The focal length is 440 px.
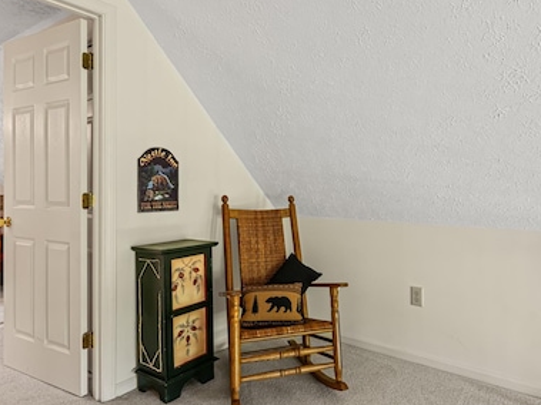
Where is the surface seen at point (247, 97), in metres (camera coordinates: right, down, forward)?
(-0.12, -0.61, 2.61)

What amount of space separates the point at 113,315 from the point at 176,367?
0.44 metres

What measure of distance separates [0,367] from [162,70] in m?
2.09

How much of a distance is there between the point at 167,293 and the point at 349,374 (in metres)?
1.15

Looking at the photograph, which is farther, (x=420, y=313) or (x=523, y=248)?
(x=420, y=313)

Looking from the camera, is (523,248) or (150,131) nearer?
(523,248)

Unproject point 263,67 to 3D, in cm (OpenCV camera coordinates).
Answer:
(-3, -70, 233)

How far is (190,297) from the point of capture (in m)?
2.54

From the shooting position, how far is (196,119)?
114 inches

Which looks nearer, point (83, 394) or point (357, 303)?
point (83, 394)

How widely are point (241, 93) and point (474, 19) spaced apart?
1413mm

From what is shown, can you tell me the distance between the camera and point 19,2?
9.71 ft

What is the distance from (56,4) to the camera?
7.52 ft

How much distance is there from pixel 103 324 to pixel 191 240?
65cm

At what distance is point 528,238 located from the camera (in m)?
2.21

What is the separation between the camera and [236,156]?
3166mm

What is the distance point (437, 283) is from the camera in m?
2.59

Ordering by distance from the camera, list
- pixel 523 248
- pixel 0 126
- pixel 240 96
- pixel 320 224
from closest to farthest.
pixel 523 248 < pixel 240 96 < pixel 320 224 < pixel 0 126

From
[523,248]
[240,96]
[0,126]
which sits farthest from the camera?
[0,126]

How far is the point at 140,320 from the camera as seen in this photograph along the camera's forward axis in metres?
2.54

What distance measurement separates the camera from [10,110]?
2.93 metres

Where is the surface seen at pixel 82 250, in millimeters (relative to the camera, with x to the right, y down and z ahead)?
(-971, 252, 2495)

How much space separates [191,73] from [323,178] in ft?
3.32
